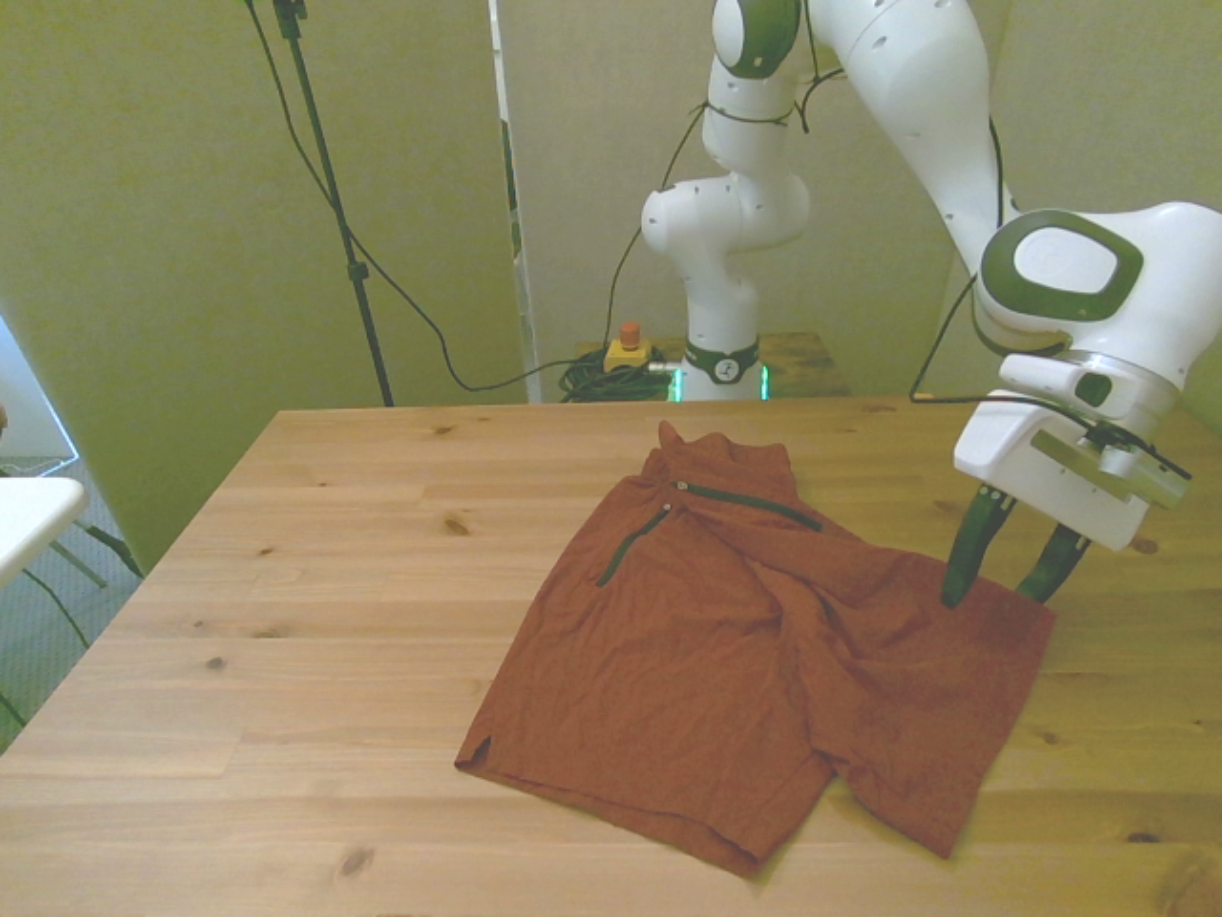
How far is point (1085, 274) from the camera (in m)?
0.56
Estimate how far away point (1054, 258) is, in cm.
57.0
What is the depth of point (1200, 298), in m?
0.54
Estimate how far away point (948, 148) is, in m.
0.69
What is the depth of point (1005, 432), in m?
0.54
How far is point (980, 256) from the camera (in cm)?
60.9
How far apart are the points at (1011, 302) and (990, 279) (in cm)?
2.5
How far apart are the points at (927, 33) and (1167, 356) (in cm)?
32.6
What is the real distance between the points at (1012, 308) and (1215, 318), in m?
0.13
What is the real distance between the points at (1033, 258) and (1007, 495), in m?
0.18
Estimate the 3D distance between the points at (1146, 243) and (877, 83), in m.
0.26
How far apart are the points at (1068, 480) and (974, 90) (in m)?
0.35
